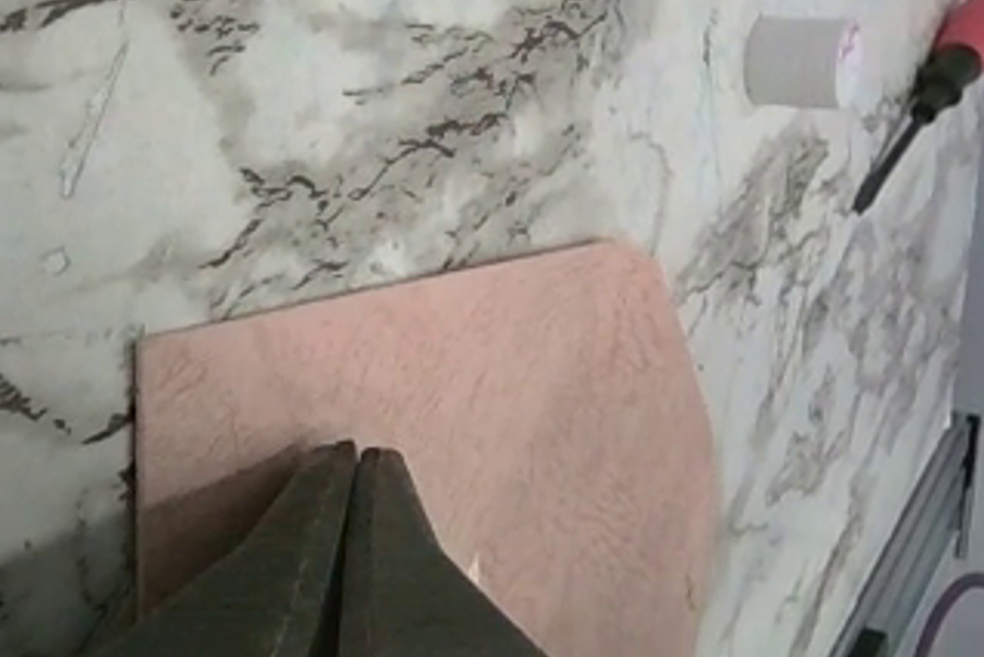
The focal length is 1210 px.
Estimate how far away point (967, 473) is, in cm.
69.7
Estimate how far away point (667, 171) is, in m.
0.239
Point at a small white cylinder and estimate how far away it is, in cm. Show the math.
Location: (803, 63)
Endpoints: (744, 60), (858, 65)
Apparent span = √((858 − 744)² + (65 − 60)²) = 114 px
Real span ≈ 2.4 cm
Distance from the camera = focal length × real span / apparent span = 1210 × 2.4 / 114 = 25.5 cm
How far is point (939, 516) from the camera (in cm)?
64.8
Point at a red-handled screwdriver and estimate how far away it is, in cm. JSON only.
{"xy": [973, 38], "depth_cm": 44.4}
